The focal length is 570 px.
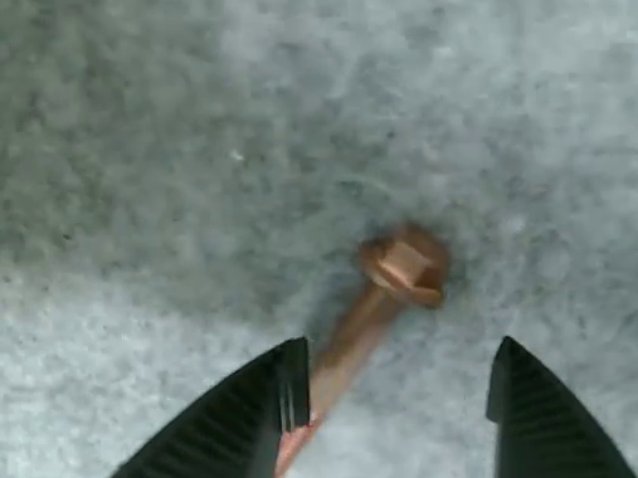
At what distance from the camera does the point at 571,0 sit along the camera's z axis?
10.7 cm

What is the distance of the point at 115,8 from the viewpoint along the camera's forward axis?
0.110 meters

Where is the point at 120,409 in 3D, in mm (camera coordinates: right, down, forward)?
(-50, 43, 145)

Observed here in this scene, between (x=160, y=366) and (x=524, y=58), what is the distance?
10.7cm

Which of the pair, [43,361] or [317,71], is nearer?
[317,71]

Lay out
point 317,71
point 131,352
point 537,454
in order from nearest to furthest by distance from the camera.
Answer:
point 537,454, point 317,71, point 131,352

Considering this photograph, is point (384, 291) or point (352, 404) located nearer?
point (384, 291)

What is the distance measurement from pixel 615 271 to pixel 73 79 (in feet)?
0.401

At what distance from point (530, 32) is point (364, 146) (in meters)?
0.038

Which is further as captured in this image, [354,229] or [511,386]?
[354,229]

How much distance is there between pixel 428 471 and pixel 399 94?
0.323ft

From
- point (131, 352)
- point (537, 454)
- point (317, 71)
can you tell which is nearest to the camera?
point (537, 454)

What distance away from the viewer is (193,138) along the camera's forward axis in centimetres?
11.9

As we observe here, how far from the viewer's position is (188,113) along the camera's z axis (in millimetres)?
117

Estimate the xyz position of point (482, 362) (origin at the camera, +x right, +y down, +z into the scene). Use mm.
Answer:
(40, 30, 137)

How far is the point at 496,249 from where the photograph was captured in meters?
0.126

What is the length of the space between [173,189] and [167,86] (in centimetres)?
2.1

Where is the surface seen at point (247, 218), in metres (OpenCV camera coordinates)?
(-0.016, -0.004, 0.125)

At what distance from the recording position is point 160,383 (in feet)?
0.463

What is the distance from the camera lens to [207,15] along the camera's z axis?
11.0 centimetres

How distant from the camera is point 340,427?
145 millimetres

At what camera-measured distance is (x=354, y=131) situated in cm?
11.7

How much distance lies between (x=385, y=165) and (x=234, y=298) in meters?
0.046
